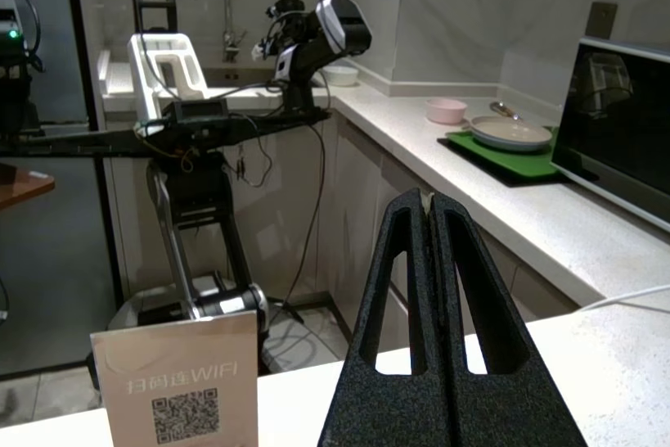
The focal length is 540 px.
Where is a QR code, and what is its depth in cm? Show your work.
Position in the image: (187, 411)
Endpoints: (154, 422), (218, 410)
Apparent span = √((218 - 154)² + (422 - 410)²) = 65 px
Physical span ≈ 4.4 cm
Depth = focal length · physical span / apparent span = 540 · 4.4 / 65 = 36.6 cm
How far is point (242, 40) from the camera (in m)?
2.012
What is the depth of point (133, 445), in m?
0.371
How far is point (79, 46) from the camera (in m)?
1.361
